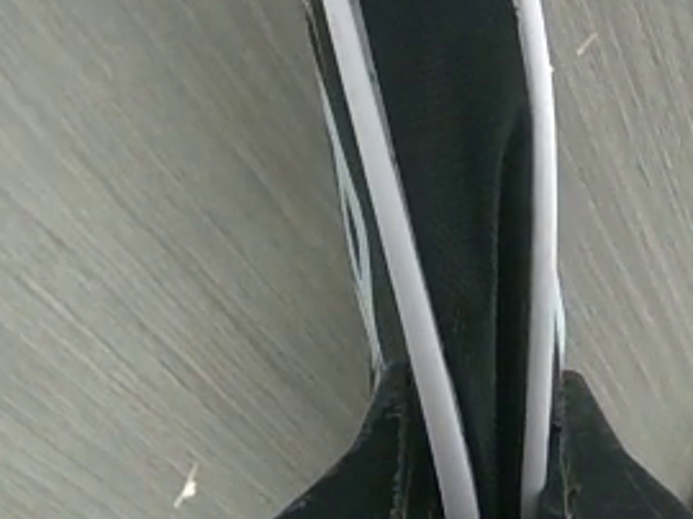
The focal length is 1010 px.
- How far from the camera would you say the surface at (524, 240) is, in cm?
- 13 cm
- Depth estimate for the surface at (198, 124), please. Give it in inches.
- 14 in
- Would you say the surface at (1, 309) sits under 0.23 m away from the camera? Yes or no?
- no
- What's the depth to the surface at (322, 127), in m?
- 0.37 m
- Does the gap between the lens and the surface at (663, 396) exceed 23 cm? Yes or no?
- yes
